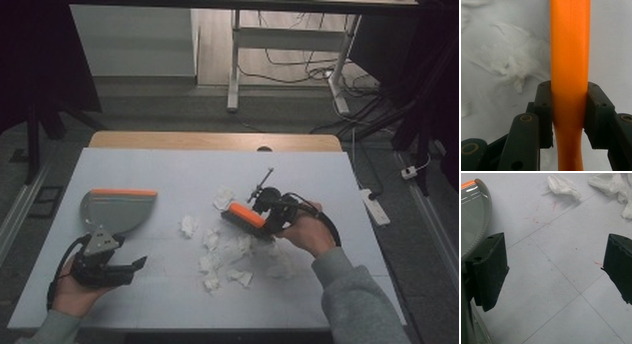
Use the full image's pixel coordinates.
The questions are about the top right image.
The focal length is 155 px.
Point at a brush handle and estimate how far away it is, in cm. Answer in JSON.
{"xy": [570, 71], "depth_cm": 8.4}
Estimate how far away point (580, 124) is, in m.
0.093
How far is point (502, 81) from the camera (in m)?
0.156
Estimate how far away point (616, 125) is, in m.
0.070
